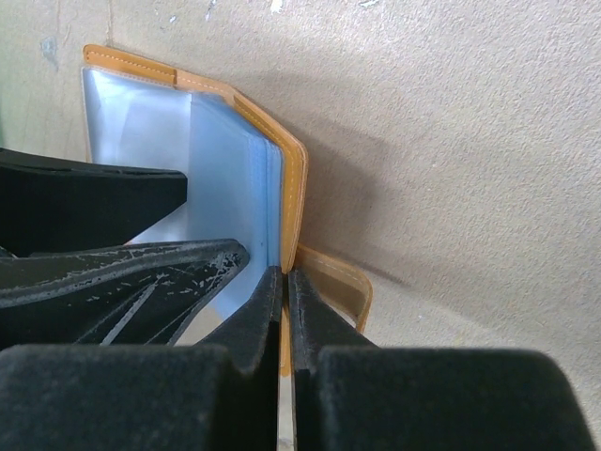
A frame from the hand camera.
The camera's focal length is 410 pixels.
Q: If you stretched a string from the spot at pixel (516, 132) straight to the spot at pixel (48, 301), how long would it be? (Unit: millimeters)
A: 145
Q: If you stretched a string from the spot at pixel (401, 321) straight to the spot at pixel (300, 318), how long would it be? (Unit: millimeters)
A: 84
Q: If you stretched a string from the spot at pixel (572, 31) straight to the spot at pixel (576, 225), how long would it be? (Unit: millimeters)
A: 55
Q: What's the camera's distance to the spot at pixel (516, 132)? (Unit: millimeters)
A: 124
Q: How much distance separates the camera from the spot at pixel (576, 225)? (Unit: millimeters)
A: 124
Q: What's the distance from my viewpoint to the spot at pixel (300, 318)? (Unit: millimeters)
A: 93
